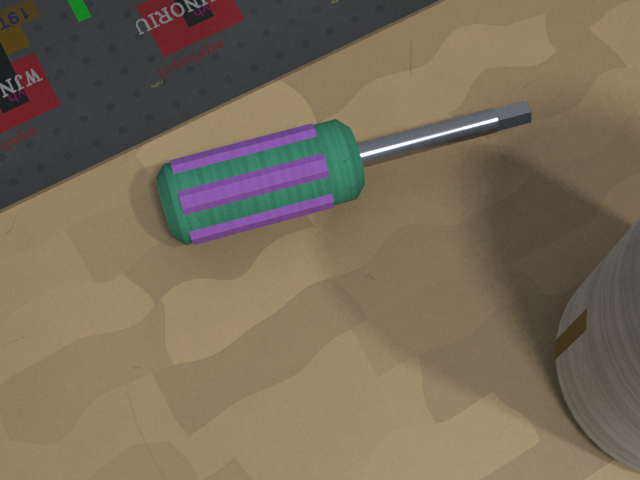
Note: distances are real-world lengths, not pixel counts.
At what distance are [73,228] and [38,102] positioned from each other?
1.021 metres

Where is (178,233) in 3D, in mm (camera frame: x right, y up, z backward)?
(-37, 2, -270)

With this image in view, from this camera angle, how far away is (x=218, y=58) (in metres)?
1.276

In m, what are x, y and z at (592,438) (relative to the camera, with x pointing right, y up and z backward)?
(0.070, -0.051, -0.261)

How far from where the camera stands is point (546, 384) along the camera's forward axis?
0.896 feet

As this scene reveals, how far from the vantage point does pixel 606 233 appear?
0.287 metres

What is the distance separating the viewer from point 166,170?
26.9cm

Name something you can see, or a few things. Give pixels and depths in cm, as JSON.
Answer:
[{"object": "screwdriver", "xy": [298, 171], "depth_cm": 26.7}]

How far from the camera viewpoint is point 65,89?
126.2 cm

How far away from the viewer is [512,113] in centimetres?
28.2

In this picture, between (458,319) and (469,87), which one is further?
(469,87)

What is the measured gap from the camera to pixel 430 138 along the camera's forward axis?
0.280 meters

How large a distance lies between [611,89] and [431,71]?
0.053 metres

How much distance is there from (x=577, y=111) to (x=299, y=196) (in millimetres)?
90

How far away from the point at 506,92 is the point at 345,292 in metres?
0.078

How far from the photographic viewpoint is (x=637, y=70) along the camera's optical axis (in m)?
0.304

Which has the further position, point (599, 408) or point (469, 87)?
point (469, 87)

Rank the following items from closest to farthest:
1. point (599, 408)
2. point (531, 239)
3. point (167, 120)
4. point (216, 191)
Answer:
point (599, 408) → point (216, 191) → point (531, 239) → point (167, 120)
